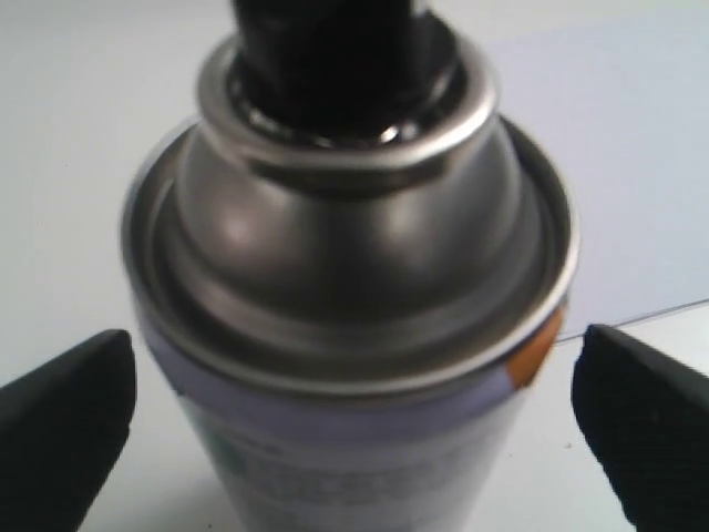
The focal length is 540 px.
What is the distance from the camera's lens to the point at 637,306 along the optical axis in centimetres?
22.3

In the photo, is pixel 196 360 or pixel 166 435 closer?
pixel 196 360

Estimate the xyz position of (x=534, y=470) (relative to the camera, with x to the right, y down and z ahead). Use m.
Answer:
(0.060, 0.075, 0.181)

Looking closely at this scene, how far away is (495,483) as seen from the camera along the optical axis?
0.585ft

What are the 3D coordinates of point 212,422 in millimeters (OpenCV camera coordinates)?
(-17, 21, 65)

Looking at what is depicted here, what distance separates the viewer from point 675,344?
212 mm

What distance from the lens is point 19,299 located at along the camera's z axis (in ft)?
0.748

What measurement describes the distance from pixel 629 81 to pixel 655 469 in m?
0.303

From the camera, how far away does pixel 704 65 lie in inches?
13.40

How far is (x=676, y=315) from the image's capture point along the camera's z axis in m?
0.221

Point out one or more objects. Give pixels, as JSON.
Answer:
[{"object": "spray can", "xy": [355, 334]}]

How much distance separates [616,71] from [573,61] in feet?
0.085

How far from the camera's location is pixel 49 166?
0.283 meters

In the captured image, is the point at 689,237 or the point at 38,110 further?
the point at 38,110

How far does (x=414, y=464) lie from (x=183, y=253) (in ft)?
0.125

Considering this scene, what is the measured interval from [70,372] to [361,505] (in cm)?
4.8

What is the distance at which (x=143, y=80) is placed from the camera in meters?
0.336

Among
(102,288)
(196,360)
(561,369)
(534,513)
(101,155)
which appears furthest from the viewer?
(101,155)
